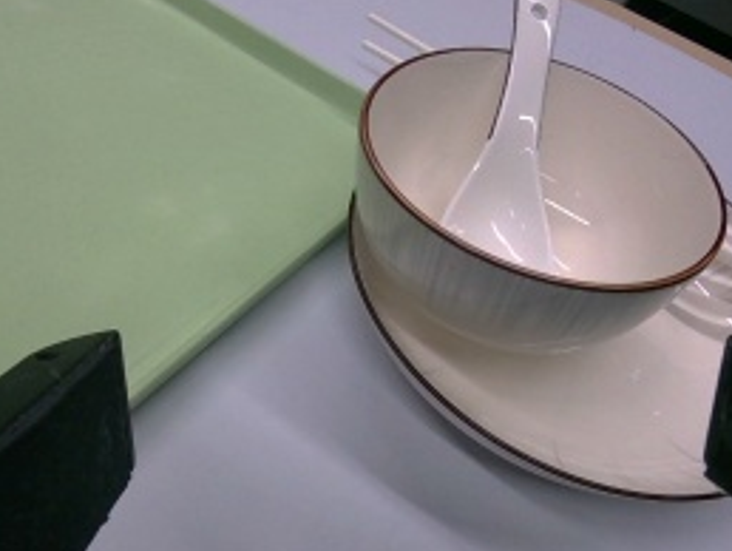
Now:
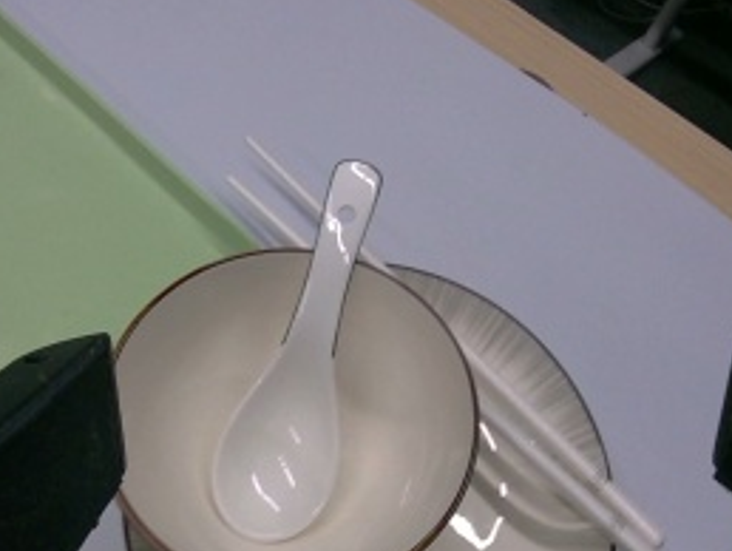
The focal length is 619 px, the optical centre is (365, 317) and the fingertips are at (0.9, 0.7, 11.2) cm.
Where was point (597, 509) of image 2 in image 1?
out of view
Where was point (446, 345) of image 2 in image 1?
[661, 126]
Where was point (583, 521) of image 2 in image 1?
out of view
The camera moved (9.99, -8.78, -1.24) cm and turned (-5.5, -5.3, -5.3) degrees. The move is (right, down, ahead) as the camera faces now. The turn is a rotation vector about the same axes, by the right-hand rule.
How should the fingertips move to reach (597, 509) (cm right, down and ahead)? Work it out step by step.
Match in image 1: out of view, so can't triangulate
Depth ~ 23.4 cm
Right of the camera = (x - centre x) * depth / focal length = (597 - 365) * 23.4 / 619 = 8.8 cm
Down from the camera = (y - centre y) * depth / focal length = (509 - 317) * 23.4 / 619 = 7.3 cm
Offset = (right, down, depth) - fingertips = (8.8, 7.3, 23.4) - (0.9, 0.7, 11.2) = (7.9, 6.6, 12.2) cm
Would the fingertips close on that exact spot? no
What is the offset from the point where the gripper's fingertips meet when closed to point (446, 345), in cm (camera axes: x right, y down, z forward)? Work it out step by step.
Match in image 1: (661, 126)
Lens distortion: small
With the camera's turn undone = (661, 126) rotated by (5.5, 5.3, 5.3) degrees = (768, 80)
Disparity in x = 768 - 446 = 322 px
Pixels from centre = 768 - 365 = 403 px
Depth = (focal length * move right - pixels from centre * move ahead) / disparity = (619 * 9.99 - 403 * (-1.24)) / 322 = (6183.81 - (-499.72)) / 322 = 6683.53 / 322 = 20.8 cm
Right of the camera = (x - centre x) * depth / focal length = (446 - 365) * 20.8 / 619 = 2.7 cm
Down from the camera = (y - centre y) * depth / focal length = (345 - 317) * 20.8 / 619 = 0.9 cm
Offset = (right, down, depth) - fingertips = (2.7, 0.9, 20.8) - (0.9, 0.7, 11.2) = (1.8, 0.2, 9.6) cm
Would the fingertips close on that exact spot? no
